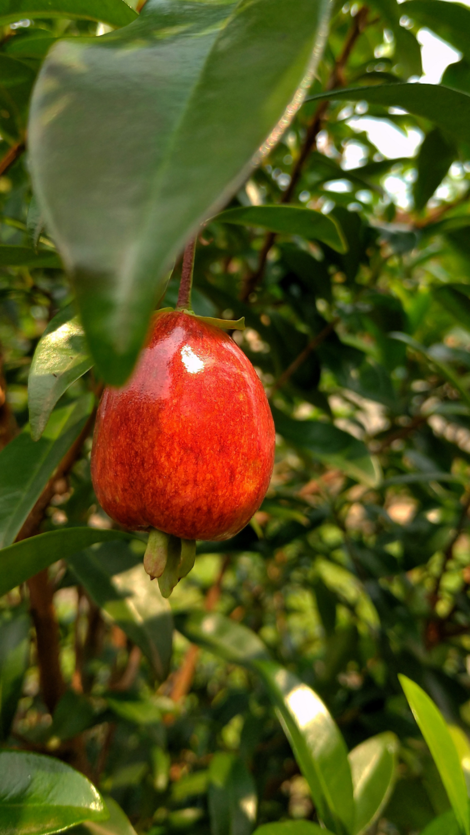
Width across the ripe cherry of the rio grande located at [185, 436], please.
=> roughly 20 millimetres
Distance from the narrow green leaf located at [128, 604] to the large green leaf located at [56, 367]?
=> Around 63 millimetres, point to point.
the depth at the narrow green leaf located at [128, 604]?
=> It's 134 millimetres away.
